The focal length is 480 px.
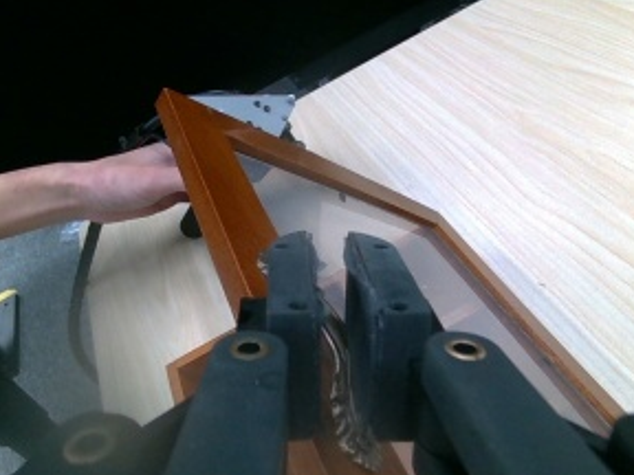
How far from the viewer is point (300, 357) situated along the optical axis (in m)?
0.08

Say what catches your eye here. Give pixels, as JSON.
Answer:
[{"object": "clear pane", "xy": [337, 216]}]

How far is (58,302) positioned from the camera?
1430mm

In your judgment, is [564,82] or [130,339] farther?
[564,82]

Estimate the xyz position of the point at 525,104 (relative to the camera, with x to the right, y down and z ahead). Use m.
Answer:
(0.183, -0.118, 0.436)

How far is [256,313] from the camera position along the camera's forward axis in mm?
87

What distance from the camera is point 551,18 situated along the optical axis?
0.50m

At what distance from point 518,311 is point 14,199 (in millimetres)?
363

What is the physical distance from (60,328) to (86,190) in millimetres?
1212

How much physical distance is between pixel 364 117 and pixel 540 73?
16.4 cm

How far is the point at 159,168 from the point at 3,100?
26.50 inches

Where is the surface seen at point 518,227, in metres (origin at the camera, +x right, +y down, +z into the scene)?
(0.147, -0.007, 0.361)

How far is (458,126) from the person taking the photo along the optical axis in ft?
1.45

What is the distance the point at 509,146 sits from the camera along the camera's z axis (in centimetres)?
41.1

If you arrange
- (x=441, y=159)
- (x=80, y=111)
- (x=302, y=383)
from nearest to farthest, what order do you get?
1. (x=302, y=383)
2. (x=441, y=159)
3. (x=80, y=111)

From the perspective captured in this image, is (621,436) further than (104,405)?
No

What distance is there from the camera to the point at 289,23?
985 millimetres

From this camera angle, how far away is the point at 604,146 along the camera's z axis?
15.16 inches
